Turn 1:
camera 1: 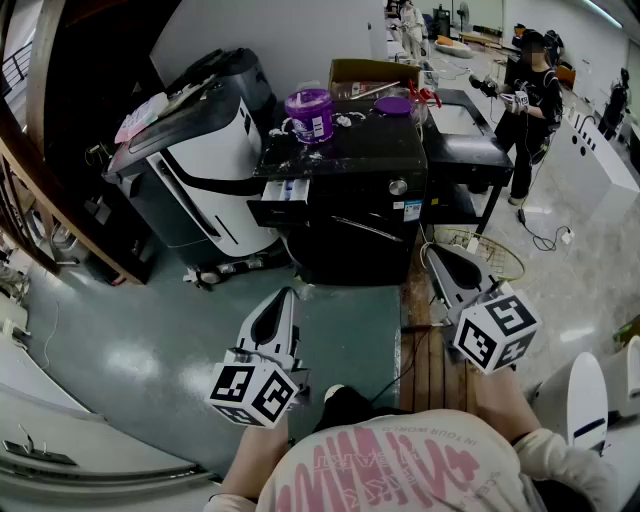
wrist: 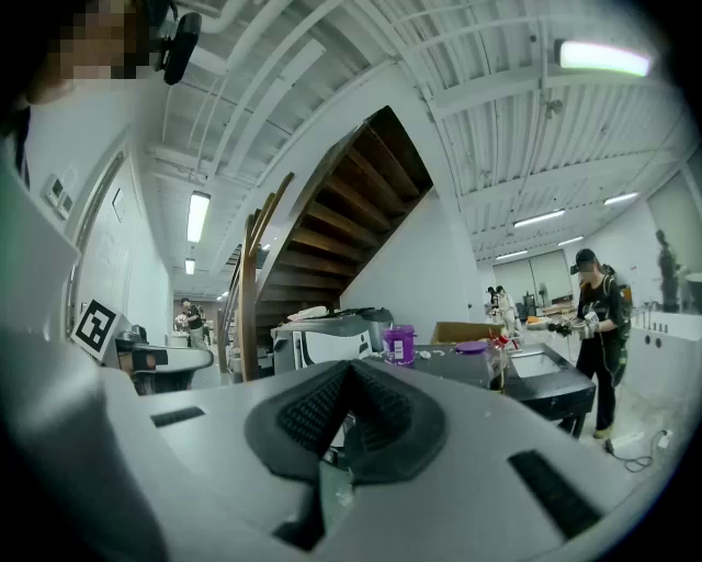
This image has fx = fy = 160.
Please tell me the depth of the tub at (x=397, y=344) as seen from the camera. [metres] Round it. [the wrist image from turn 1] Roughly 0.7 m.
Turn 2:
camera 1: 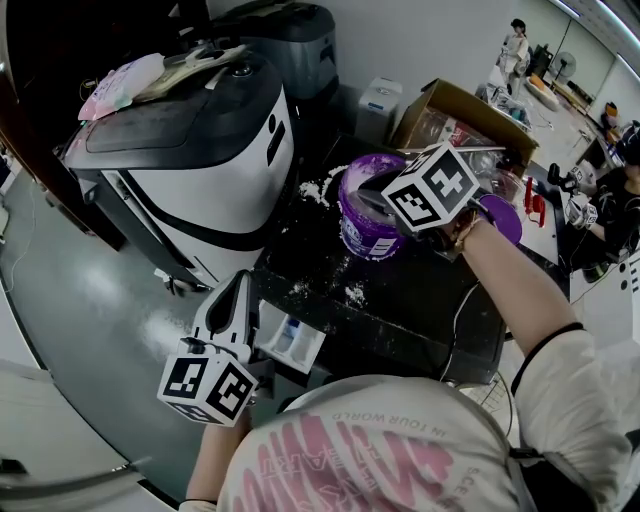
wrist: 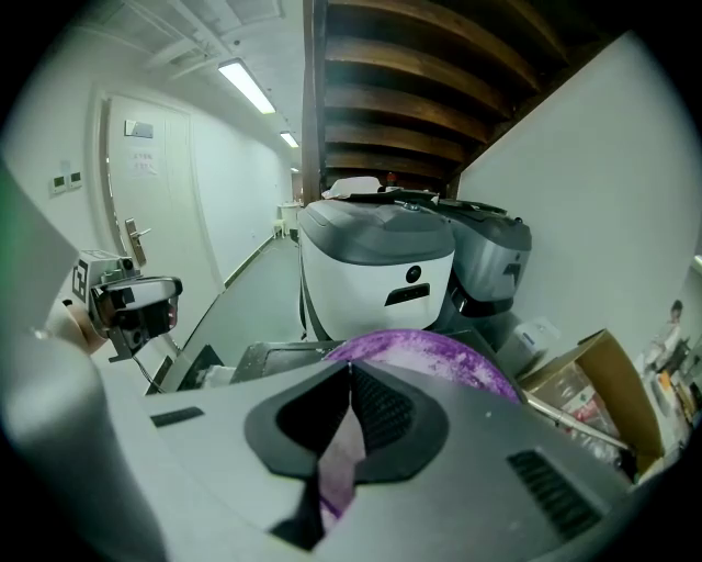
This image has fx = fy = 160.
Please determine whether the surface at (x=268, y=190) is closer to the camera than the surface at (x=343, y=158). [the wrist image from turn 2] Nope.
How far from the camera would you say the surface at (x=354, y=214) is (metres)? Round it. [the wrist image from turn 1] Roughly 1.7 m.
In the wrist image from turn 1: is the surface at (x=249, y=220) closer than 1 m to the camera Nope.
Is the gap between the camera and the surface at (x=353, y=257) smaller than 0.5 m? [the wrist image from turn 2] Yep.
